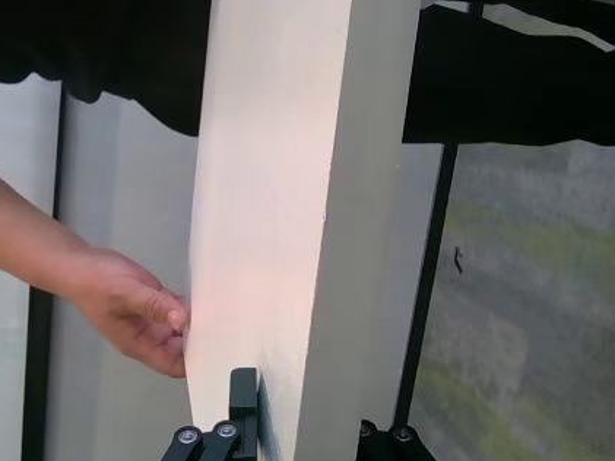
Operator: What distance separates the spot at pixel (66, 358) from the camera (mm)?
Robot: 1358 mm
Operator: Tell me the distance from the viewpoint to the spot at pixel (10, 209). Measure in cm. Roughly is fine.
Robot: 49 cm
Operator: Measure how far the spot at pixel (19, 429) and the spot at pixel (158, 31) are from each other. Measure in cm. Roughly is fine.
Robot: 120 cm
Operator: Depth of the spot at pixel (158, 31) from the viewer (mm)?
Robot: 522 mm
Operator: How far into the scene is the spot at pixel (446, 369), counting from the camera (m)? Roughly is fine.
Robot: 1.50 m
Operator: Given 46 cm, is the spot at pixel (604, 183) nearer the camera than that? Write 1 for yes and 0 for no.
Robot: 0
